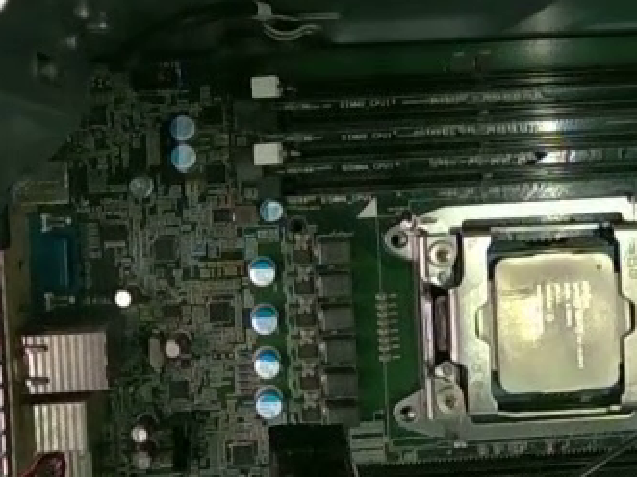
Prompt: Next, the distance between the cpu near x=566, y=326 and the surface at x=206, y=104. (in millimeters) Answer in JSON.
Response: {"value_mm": 133}

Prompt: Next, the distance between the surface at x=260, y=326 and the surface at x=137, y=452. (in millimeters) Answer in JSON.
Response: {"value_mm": 54}

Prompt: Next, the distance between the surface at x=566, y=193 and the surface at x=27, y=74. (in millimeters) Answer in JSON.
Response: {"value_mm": 175}

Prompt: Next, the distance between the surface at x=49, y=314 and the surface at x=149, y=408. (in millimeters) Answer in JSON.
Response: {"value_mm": 44}

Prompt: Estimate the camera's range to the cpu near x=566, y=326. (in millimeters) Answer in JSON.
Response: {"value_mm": 249}

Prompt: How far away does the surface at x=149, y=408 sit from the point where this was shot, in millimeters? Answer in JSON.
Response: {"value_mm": 246}

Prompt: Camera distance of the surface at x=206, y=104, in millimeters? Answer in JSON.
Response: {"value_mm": 241}

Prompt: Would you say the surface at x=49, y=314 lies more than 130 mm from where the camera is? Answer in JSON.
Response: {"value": true}

